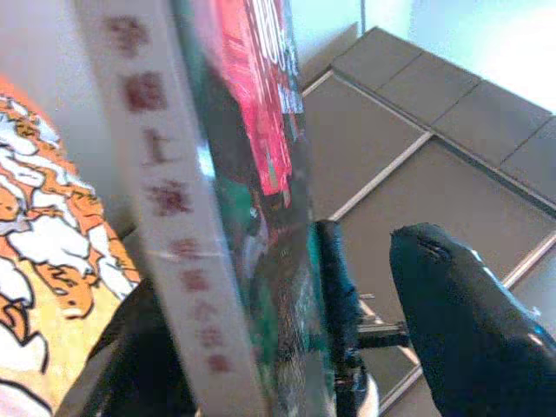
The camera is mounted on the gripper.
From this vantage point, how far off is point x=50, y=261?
0.559 meters from the camera.
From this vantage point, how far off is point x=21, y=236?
0.543 meters from the camera.
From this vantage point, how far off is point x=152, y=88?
0.047 meters from the camera.
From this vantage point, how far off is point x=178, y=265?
0.051 meters from the camera.
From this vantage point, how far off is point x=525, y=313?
0.061 meters from the camera.
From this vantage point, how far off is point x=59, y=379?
0.403 meters from the camera.
